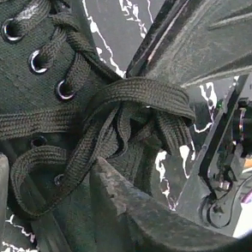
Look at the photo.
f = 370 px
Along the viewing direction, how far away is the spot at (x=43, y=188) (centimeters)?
Around 16.3 centimeters.
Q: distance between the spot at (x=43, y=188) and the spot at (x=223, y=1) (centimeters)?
Roughly 10.3 centimeters in a straight line.
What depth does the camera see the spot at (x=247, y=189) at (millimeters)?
The spot at (x=247, y=189) sits about 488 millimeters away.
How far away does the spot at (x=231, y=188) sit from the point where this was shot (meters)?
The camera is 0.406 meters from the spot at (x=231, y=188).
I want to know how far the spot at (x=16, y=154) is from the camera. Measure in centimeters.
I'd say 15.4 centimeters.
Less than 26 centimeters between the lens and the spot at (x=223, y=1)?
yes
